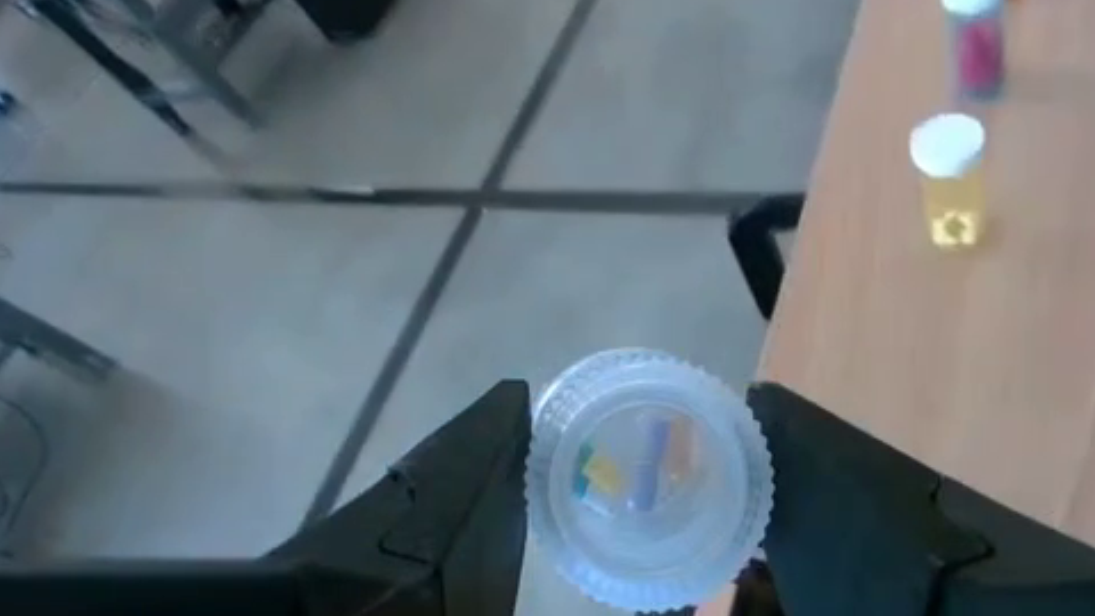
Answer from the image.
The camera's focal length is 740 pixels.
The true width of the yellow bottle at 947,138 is 0.024m.
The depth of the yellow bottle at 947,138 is 0.283m.
